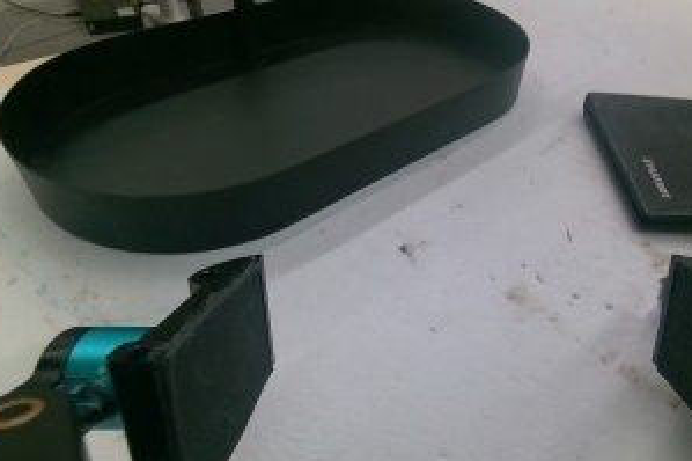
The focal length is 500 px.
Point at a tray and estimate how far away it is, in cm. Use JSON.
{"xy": [202, 126], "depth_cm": 27.0}
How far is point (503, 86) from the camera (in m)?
0.293
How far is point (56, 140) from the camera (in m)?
0.248
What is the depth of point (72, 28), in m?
1.794
